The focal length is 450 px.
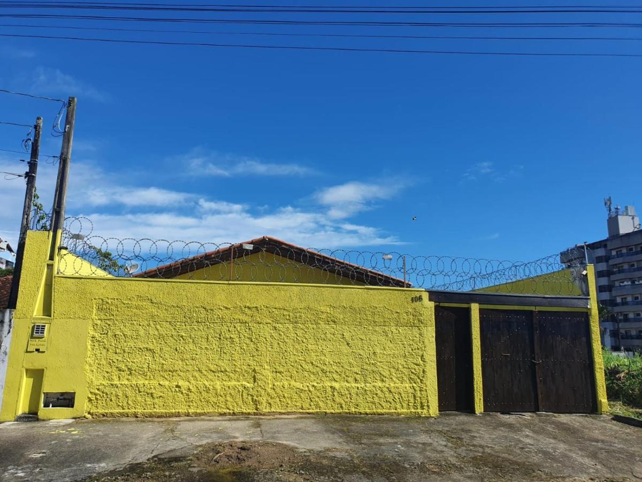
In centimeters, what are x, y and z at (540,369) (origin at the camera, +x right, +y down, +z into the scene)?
(441, 259, 912)

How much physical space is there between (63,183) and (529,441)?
9073mm

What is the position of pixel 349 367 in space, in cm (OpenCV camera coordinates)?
(51, 231, 830)

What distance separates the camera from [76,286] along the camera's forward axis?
25.7ft

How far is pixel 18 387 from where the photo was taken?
24.0 feet

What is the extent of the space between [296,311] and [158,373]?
8.45 feet

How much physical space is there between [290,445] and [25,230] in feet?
20.3

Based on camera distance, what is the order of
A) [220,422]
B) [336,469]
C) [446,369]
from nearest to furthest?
[336,469] < [220,422] < [446,369]

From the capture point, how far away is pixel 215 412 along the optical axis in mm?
7758

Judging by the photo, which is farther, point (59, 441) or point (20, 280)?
point (20, 280)

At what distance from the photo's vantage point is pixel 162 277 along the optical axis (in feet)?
34.2

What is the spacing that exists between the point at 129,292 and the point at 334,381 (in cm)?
395

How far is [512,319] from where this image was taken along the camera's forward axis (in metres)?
9.27

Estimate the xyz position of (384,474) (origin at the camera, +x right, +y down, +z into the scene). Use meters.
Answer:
(0.74, 2.72, 5.29)

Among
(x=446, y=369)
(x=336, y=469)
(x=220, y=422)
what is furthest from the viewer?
(x=446, y=369)

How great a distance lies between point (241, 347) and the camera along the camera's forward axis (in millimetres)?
8031

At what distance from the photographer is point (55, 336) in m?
7.61

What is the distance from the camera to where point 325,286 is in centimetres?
849

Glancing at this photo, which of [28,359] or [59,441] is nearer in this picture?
[59,441]

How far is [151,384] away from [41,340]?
6.37ft

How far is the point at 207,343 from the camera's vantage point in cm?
796

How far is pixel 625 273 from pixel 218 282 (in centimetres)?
6385

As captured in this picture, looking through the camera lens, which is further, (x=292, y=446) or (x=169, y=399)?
(x=169, y=399)
